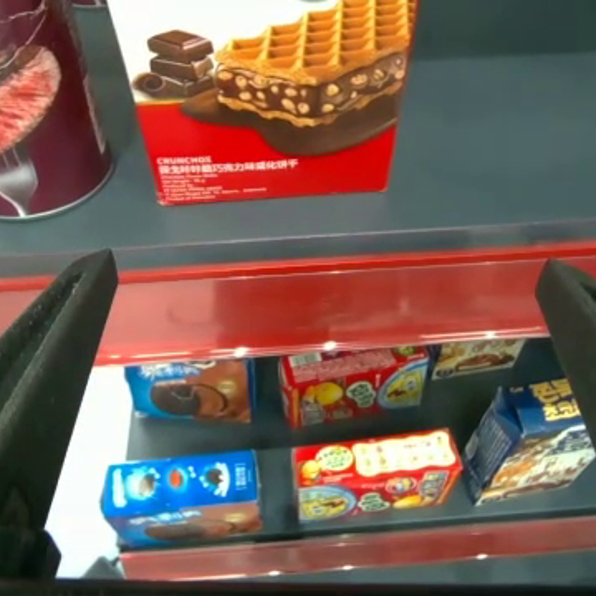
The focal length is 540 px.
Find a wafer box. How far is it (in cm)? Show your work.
Location: (267, 80)
Opposite edges: (136, 102), (398, 102)
Size in pixels = 398 − 136 = 262 px
Physical size ≈ 9.3 cm
Depth = focal length × physical size / size in pixels = 540 × 9.3 / 262 = 19.2 cm
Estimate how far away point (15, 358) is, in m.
0.093
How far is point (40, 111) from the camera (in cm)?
19.4
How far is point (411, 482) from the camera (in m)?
0.481
